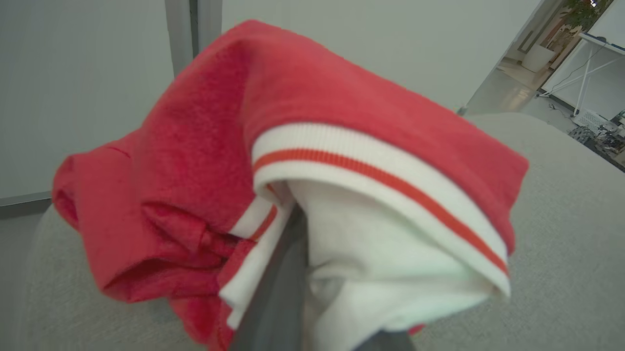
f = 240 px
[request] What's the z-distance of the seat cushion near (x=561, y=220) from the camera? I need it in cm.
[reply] That's 29 centimeters.
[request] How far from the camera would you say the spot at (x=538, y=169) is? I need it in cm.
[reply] The spot at (x=538, y=169) sits about 39 centimeters away.
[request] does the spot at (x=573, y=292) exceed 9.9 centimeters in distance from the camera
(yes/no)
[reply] yes
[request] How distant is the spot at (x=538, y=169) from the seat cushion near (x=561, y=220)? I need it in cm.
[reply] ~13 centimeters
